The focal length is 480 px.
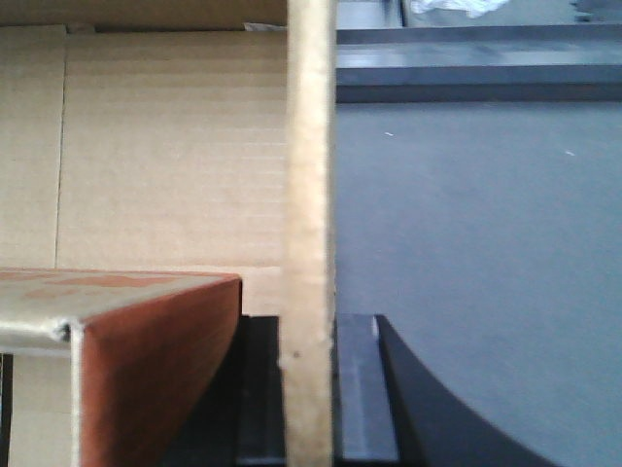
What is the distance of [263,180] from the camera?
27.0cm

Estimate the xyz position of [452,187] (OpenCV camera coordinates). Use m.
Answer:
(0.201, -0.045, 0.689)

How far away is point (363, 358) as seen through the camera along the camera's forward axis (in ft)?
0.299

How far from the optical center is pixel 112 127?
0.903 feet

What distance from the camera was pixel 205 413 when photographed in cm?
7.9

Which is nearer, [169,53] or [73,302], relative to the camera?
[73,302]

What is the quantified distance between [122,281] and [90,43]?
180 millimetres

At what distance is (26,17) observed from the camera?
27.0cm

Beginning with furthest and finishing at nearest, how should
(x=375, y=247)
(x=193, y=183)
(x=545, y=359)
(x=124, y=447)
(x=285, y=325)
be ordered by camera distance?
(x=375, y=247) > (x=545, y=359) > (x=193, y=183) > (x=124, y=447) > (x=285, y=325)

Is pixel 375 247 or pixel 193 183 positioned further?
pixel 375 247

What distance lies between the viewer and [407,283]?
0.608 m

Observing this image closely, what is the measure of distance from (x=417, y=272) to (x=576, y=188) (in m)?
0.267

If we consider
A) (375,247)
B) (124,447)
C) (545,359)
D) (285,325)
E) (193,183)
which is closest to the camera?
(285,325)

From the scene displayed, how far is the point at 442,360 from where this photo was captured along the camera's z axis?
0.547 meters

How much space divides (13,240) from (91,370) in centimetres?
22.4

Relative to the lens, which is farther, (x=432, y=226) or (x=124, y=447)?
(x=432, y=226)

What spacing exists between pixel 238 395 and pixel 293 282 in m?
0.026

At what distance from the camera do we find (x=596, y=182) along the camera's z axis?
677 mm

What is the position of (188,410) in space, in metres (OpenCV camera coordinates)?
(-0.034, 0.053, 0.134)

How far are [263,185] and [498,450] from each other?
8.60 inches

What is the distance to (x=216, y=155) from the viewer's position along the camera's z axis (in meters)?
0.272

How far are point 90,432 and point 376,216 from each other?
0.586m

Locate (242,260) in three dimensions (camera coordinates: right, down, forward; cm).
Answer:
(-3.8, 2.3, 26.6)
